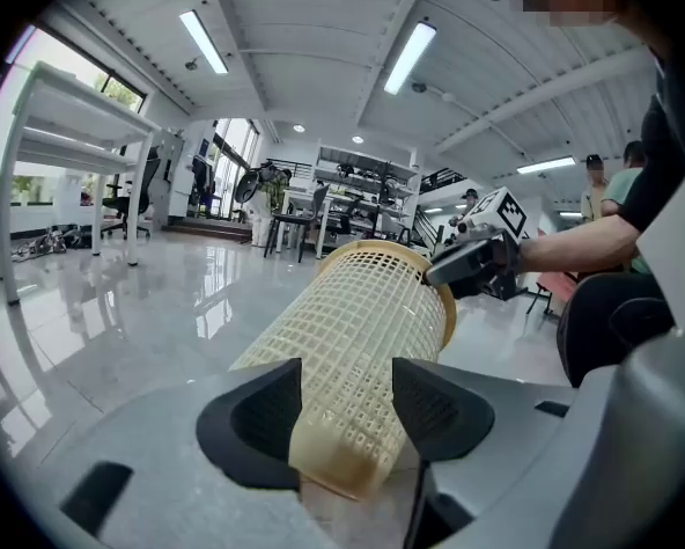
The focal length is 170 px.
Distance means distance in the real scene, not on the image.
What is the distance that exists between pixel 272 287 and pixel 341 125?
392.3cm

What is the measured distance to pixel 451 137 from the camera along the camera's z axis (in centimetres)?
266.6

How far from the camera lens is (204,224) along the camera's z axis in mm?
2794

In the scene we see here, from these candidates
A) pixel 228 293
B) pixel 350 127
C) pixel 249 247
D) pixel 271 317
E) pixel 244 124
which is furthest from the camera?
pixel 244 124

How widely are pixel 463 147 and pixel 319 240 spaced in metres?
3.894

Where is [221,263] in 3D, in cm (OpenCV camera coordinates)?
(-87.1, -7.8, 112.6)

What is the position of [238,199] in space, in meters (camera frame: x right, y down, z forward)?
(-1.366, -0.978, 2.023)

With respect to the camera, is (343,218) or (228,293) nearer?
(228,293)

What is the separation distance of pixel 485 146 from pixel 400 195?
88.46 inches

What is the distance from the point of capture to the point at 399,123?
2.823 meters

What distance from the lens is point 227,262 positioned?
3.932 ft

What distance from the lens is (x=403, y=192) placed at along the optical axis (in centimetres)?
304.7

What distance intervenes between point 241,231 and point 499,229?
3531mm

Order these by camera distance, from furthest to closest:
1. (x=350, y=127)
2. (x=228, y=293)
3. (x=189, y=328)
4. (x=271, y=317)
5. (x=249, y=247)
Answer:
(x=350, y=127)
(x=249, y=247)
(x=228, y=293)
(x=271, y=317)
(x=189, y=328)

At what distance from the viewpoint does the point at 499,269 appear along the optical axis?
0.673ft

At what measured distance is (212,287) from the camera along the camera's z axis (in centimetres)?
69.0

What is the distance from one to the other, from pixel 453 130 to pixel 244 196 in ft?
12.895

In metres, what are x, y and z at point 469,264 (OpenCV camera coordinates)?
(0.165, -0.013, 0.197)

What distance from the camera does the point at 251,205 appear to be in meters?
2.193

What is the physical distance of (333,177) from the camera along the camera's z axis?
2988mm

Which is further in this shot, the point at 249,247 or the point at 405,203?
the point at 405,203

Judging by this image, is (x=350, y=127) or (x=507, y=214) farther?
(x=350, y=127)

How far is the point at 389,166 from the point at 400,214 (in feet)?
3.160
